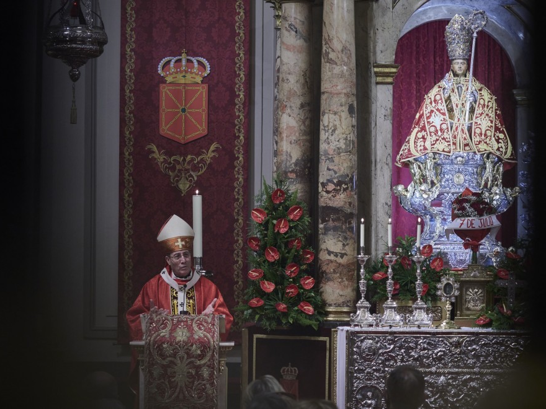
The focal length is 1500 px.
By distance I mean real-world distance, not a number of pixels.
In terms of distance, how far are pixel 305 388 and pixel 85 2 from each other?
524 centimetres

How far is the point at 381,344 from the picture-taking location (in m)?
10.9

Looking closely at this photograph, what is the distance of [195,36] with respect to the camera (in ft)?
54.4

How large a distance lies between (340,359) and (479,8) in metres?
5.57

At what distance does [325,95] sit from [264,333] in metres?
2.26

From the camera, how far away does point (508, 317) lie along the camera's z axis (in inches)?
425

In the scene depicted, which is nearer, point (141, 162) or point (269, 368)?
point (269, 368)

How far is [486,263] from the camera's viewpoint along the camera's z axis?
45.4 feet

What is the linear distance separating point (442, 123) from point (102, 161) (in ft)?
13.4

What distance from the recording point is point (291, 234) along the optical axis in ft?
41.4

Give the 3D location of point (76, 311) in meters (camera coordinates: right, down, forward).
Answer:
(-2.13, 1.15, 16.25)

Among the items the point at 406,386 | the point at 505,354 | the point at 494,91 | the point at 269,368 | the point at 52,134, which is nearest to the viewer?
the point at 52,134

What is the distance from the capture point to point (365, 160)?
1456 centimetres

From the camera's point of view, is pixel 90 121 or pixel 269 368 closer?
pixel 269 368

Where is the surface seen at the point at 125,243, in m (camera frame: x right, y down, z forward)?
(-1.61, 0.42, 16.37)

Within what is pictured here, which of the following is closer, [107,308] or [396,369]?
[396,369]

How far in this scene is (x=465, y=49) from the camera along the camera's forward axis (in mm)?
14291

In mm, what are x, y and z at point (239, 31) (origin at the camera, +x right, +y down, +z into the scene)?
(-363, -1898, 16472)

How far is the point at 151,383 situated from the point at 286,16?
5.05m

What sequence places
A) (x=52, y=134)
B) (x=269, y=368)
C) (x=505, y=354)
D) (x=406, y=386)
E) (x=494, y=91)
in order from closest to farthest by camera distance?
(x=52, y=134), (x=406, y=386), (x=505, y=354), (x=269, y=368), (x=494, y=91)

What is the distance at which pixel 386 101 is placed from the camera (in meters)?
14.6

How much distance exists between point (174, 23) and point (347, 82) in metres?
3.70

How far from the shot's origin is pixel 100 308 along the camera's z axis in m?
16.3
